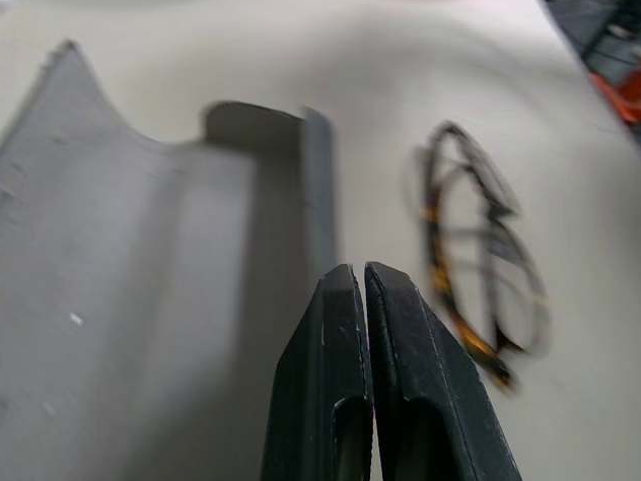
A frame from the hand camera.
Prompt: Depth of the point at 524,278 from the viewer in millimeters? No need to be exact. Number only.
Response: 176

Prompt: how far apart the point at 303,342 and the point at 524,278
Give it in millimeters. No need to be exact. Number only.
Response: 142

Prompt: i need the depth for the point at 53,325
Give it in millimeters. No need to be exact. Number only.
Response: 122

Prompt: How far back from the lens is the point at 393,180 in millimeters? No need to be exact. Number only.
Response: 197

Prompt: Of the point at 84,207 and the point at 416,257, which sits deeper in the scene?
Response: point at 416,257

